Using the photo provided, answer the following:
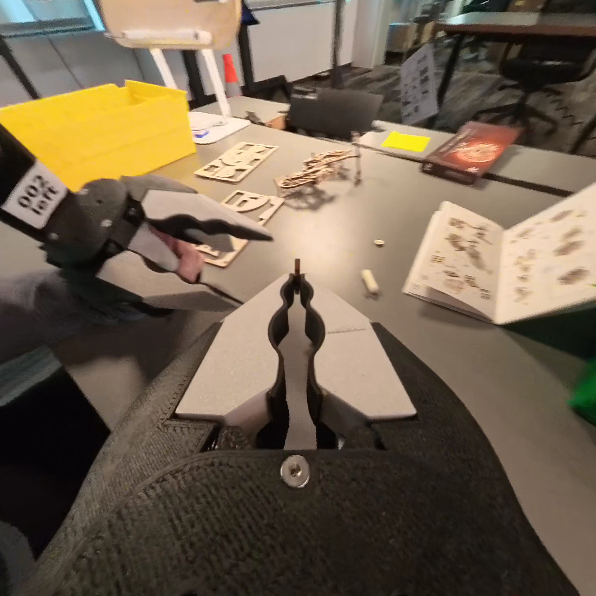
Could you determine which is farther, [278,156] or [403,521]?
[278,156]

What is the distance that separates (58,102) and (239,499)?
739mm

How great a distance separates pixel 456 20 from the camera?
167.8 centimetres

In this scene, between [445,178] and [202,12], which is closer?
[445,178]

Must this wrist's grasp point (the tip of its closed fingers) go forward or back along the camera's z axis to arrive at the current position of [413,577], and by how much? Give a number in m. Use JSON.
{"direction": "back", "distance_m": 0.115}

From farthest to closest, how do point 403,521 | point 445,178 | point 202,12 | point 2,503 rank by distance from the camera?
1. point 202,12
2. point 445,178
3. point 2,503
4. point 403,521

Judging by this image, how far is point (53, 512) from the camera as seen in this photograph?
0.720 feet

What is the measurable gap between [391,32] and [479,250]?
6.09 meters

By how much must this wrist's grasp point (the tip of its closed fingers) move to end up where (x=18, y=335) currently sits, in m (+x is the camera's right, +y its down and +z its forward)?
(-0.256, 0.048, 0.076)

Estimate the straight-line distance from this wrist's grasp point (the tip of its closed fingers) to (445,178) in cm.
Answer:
41.2

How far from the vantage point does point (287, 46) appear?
3319 millimetres

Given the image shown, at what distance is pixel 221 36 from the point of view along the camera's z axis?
46.5 cm

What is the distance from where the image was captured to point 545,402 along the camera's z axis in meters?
0.20

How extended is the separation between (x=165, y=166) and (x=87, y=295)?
0.44 meters

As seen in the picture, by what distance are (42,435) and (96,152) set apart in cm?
40.8

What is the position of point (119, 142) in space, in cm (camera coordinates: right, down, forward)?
(-30.0, -26.1, 42.1)

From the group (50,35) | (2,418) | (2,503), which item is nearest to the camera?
(2,503)

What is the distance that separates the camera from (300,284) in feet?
0.41

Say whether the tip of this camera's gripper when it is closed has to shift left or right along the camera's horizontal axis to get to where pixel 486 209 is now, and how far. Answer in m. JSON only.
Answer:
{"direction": "right", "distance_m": 0.273}

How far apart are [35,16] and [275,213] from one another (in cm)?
290.8

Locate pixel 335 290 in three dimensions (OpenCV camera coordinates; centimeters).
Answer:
(4.2, -0.8, 27.8)

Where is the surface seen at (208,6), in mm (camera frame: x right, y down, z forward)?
(-161, -523, 449)

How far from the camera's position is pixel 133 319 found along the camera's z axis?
0.26 m

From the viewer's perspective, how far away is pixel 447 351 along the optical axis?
0.742 feet

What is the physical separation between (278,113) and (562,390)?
80.5 cm

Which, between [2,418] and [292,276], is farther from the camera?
[2,418]

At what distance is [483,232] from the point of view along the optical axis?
1.015 feet
